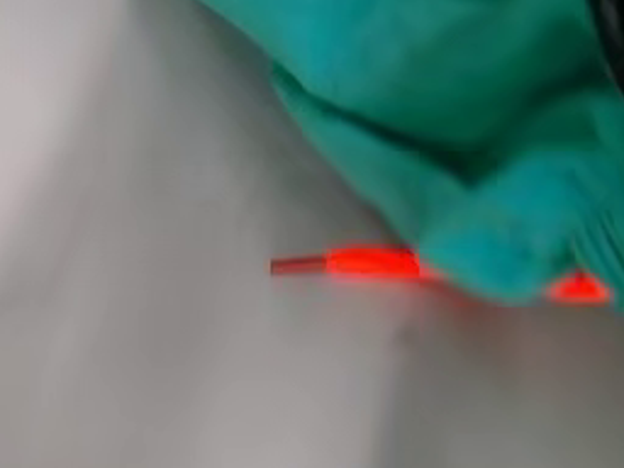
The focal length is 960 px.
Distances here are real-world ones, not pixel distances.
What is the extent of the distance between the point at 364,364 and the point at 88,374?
5.0cm

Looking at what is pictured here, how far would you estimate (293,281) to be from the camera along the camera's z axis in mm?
182

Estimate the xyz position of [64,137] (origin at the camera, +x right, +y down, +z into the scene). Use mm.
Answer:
(-53, -21, 204)

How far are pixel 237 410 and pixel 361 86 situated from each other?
0.197 feet

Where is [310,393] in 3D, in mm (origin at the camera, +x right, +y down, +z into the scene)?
(0, 28, 169)

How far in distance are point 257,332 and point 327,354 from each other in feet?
0.045

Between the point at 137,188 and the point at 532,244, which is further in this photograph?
the point at 137,188

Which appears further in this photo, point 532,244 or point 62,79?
point 62,79

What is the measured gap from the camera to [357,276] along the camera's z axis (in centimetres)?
18.1

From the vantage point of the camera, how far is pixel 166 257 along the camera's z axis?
0.186m

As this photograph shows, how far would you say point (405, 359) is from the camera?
173 millimetres

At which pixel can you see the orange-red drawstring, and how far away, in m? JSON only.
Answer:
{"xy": [335, 264], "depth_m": 0.175}

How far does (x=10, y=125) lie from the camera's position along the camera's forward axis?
8.09 inches

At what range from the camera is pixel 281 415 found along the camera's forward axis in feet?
0.548

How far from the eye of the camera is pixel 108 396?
0.169m

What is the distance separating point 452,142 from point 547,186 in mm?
29

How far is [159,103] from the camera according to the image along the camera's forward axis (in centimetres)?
20.9
